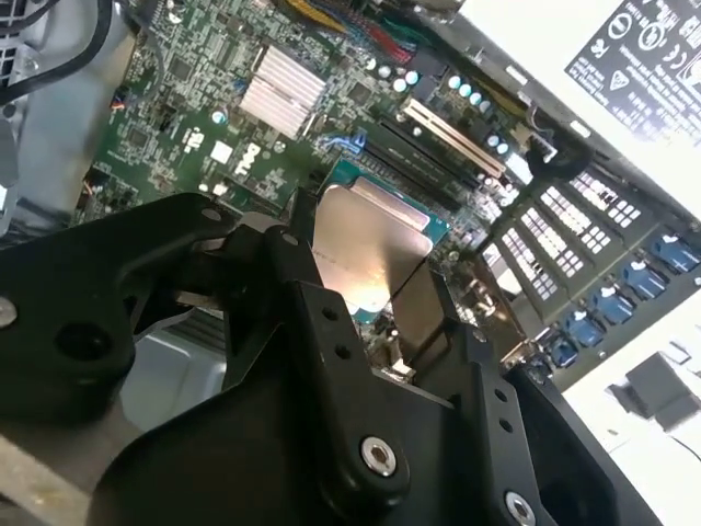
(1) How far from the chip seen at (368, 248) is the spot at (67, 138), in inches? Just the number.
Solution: 11.4
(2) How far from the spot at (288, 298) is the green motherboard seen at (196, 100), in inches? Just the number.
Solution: 9.9
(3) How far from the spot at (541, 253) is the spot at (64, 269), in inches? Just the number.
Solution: 11.1
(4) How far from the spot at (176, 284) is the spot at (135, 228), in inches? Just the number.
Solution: 0.6
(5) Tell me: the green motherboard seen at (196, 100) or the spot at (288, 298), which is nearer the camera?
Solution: spot at (288, 298)
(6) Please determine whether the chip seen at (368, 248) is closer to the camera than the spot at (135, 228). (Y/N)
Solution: N.
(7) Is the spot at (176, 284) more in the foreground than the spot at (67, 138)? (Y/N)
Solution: Y.
